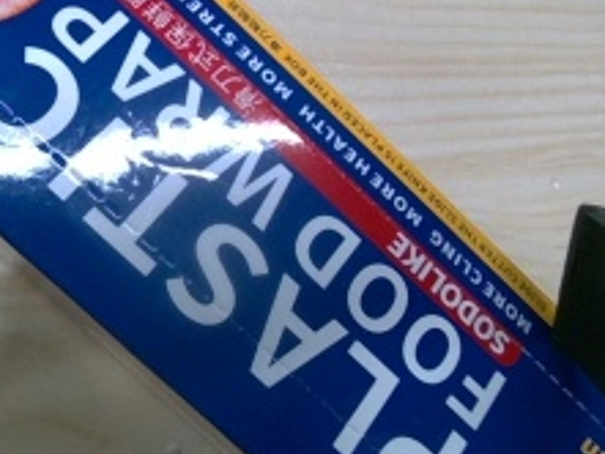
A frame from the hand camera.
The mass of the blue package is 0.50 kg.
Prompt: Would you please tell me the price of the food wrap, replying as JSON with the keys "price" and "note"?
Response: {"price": null, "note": "The price can't be determined from the photo."}

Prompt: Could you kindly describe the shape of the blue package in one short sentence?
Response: It is a long, rectangular box.

Prompt: what is distance of the box located at (228, 244) to the camera
Tell me briefly.
Response: Roughly 8.3 centimetres from the viewpoint.

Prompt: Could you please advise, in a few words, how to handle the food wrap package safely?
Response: Grip gently; beware any cutter.

Prompt: Distance of the point at (56, 444) relative to the box located at (228, 244)? Tell me briefly.
Response: It's about 6.6 centimetres.

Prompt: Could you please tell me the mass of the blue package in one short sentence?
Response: The blue package has a mass of 0.50 kg.

Prompt: depth from camera for the point at (526, 261)
Tell me briefly.
Response: Roughly 17.5 centimetres.

Prompt: What's the depth of the point at (562, 261) in this frame? Tell me briefly.
Response: I'd estimate 18.1 centimetres.

